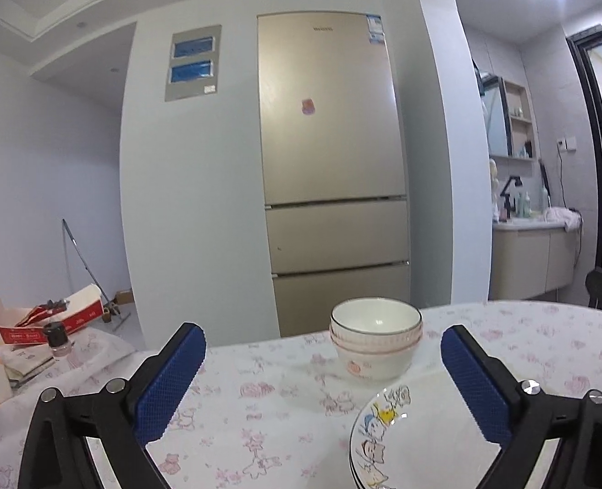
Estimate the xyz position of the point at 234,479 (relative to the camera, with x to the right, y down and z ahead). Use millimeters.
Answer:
(-64, 210, 182)

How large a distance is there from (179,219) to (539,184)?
2.457 meters

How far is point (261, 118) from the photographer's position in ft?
3.025

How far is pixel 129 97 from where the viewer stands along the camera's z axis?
1324mm

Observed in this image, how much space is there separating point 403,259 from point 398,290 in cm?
12.2

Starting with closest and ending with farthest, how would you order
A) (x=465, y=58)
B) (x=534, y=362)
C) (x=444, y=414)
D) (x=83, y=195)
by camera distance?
(x=444, y=414) < (x=534, y=362) < (x=465, y=58) < (x=83, y=195)

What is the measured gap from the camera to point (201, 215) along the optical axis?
146.1 centimetres

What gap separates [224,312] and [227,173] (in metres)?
0.775

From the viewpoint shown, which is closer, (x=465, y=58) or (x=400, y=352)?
(x=400, y=352)

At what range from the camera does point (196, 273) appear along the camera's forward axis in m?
1.505

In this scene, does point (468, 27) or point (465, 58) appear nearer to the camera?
point (465, 58)

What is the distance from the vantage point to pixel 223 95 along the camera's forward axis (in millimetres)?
1368

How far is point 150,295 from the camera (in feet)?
4.943

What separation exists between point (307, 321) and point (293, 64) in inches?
37.90

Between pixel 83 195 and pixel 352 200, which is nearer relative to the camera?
pixel 352 200

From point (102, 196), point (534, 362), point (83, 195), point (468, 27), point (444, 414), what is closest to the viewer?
point (444, 414)

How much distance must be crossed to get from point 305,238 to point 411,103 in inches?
38.97

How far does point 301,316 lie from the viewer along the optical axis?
1.022m

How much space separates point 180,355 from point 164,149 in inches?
63.05

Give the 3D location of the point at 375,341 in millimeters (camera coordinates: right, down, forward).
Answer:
(81, 107, 290)

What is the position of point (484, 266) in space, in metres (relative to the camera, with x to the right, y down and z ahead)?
(0.857, 0.107, 1.117)

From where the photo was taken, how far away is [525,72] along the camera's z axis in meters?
1.394

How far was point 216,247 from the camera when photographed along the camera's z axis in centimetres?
149.1
